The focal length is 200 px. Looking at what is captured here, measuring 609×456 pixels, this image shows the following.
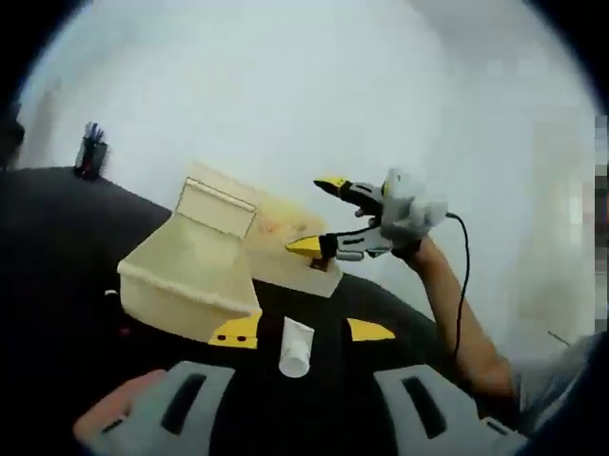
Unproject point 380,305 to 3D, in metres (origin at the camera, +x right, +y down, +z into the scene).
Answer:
(0.200, 0.216, 0.509)

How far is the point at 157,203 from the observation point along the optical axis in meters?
0.437

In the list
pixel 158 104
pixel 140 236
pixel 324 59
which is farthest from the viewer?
pixel 324 59

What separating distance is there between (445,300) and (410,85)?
2.777ft

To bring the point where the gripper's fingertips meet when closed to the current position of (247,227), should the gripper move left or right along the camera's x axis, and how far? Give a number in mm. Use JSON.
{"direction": "left", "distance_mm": 97}

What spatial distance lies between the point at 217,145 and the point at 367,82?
1.815 feet

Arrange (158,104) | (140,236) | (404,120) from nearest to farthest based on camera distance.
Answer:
1. (140,236)
2. (158,104)
3. (404,120)

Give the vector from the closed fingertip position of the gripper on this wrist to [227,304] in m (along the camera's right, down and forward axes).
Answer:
(-0.061, 0.010, 0.018)

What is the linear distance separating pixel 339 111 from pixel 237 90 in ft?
1.034

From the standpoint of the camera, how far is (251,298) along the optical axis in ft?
0.568

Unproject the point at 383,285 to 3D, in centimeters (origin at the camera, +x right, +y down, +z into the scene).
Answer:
(30.6, 23.6, 76.7)

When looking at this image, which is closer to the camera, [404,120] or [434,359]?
[434,359]

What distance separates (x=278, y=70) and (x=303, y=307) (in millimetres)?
617

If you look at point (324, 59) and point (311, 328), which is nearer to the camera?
point (311, 328)

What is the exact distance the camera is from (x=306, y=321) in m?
0.278

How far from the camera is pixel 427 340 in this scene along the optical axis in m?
0.355

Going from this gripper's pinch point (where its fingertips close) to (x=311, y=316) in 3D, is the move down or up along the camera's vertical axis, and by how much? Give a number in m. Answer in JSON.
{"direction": "down", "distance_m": 0.091}

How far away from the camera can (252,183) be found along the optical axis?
0.521 metres

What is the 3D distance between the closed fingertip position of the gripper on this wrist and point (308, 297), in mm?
262

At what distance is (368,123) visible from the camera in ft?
1.964

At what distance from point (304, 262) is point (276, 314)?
0.620 ft

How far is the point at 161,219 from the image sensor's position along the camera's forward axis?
36.4cm

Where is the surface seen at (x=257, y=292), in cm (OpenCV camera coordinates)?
(-8.1, 10.2, 30.2)

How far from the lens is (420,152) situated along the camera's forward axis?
0.713 m

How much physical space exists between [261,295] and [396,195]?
23.9 centimetres

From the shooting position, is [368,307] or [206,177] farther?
[368,307]

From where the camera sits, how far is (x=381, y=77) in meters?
0.569
